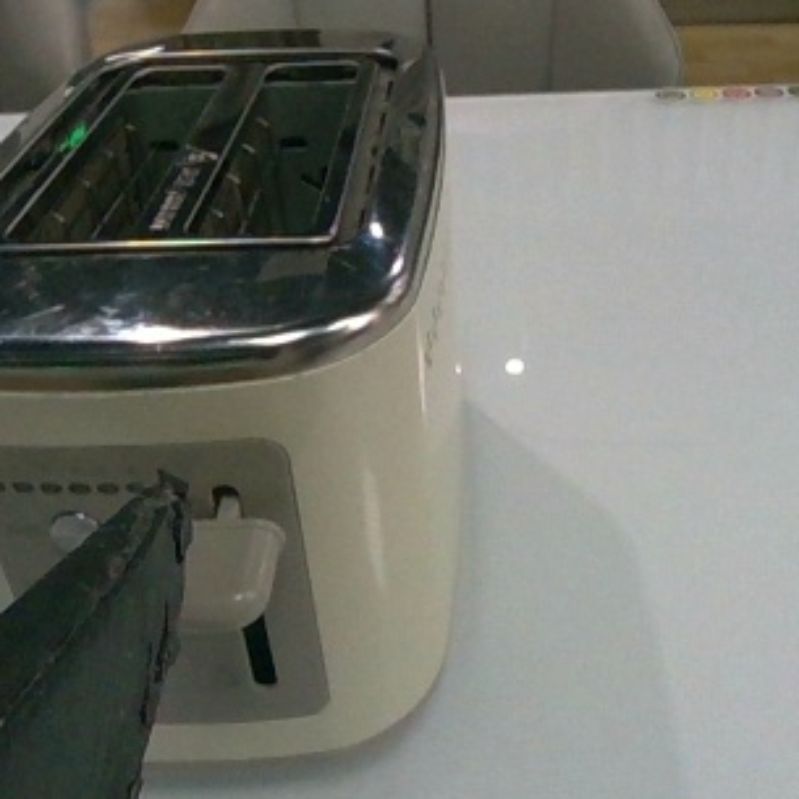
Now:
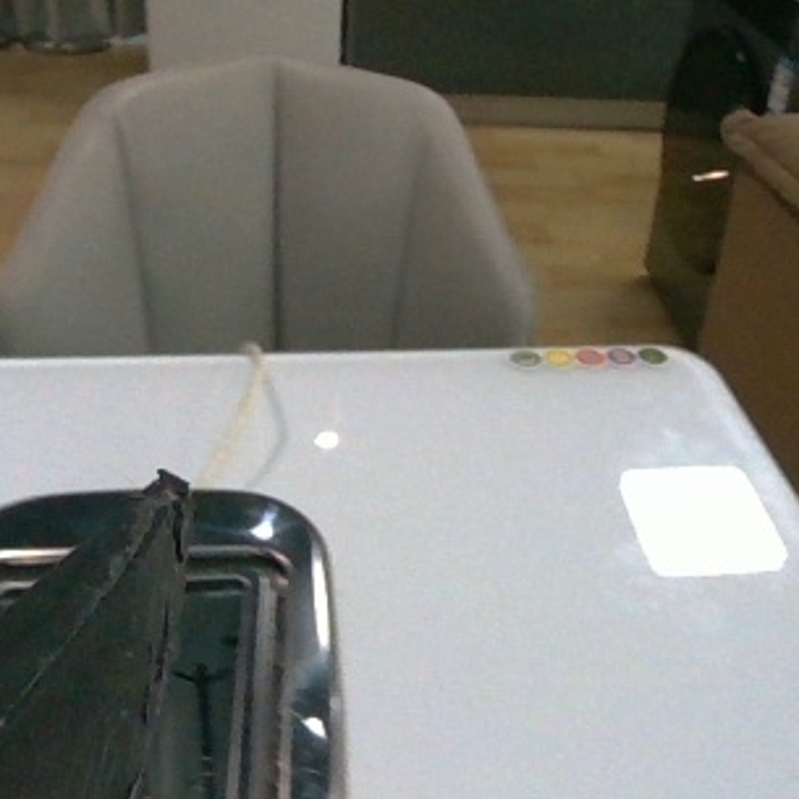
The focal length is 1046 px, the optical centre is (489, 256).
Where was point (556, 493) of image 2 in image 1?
[695, 180]
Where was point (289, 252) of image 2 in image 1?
[441, 35]
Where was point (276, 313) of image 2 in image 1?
hidden
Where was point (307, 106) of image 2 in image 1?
out of view
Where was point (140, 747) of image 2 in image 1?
on the gripper
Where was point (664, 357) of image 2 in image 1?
out of view
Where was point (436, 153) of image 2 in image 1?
out of view
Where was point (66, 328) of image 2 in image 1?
hidden
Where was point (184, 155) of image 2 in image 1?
out of view
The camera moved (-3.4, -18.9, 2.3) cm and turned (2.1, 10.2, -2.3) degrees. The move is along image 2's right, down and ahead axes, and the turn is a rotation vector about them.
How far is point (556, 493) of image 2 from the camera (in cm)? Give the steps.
In image 1: (695, 180)
Lens distortion: small
With the camera's turn undone = (695, 180) rotated by (-2.1, -10.2, 2.3) degrees = (508, 224)
Shift in y = 224 - 493 = -269 px
Pixels from centre = 224 - 256 = -32 px
Depth = (focal length · move down - pixels from centre · move ahead) / shift = (1046 · (-18.9) - (-32) · 2.3) / (-269) = (-19769.4 - (-73.6)) / (-269) = -19695.8 / (-269) = 73.2 cm
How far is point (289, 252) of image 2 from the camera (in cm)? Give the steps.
In image 1: (441, 35)
Lens distortion: small
With the camera's turn undone = (441, 35) rotated by (-2.1, -10.2, 2.3) degrees = (260, 65)
Shift in y = 65 - 252 = -187 px
Pixels from centre = 65 - 256 = -191 px
Depth = (focal length · move down - pixels from centre · move ahead) / shift = (1046 · (-18.9) - (-191) · 2.3) / (-187) = (-19769.4 - (-439.3)) / (-187) = -19330.1 / (-187) = 103.4 cm
